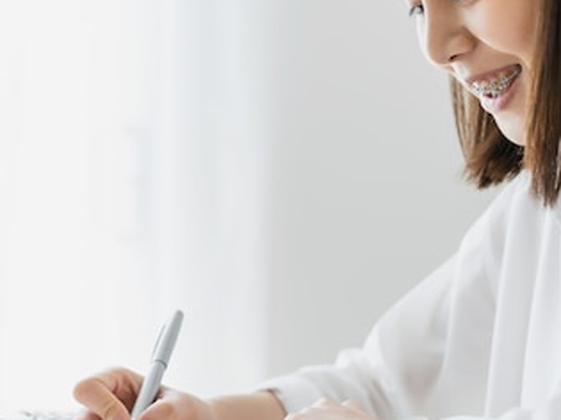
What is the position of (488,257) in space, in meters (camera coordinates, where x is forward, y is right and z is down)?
(1.52, 0.23, 0.05)

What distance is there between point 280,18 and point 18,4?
1.80ft

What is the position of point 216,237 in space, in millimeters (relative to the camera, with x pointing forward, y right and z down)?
(2745, -129, 56)

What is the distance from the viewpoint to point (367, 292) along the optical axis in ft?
9.38

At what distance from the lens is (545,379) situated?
1.35 metres

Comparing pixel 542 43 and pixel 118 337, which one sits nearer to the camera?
pixel 542 43

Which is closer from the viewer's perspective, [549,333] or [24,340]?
[549,333]

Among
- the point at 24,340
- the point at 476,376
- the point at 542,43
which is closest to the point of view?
the point at 542,43

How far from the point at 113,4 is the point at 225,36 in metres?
0.25

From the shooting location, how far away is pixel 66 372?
2.59 meters

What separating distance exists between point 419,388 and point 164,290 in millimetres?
1245

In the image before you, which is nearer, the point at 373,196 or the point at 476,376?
the point at 476,376

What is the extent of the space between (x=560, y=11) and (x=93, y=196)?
61.8 inches

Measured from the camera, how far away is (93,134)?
2638 mm

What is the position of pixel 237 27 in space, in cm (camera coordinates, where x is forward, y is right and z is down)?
(278, -9, -37)

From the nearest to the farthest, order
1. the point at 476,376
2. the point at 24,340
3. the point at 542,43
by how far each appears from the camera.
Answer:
the point at 542,43, the point at 476,376, the point at 24,340

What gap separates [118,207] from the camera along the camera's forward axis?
8.76 ft

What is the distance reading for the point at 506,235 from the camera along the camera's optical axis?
1.48 metres

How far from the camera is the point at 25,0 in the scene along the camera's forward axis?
258cm

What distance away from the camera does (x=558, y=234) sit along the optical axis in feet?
4.61

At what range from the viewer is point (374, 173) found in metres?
2.87

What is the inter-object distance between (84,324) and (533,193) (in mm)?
1508

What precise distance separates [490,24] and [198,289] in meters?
1.56
